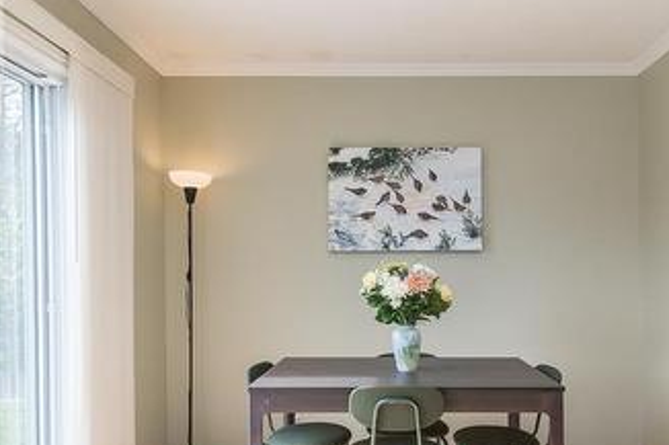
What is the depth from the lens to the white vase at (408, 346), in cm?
294.5
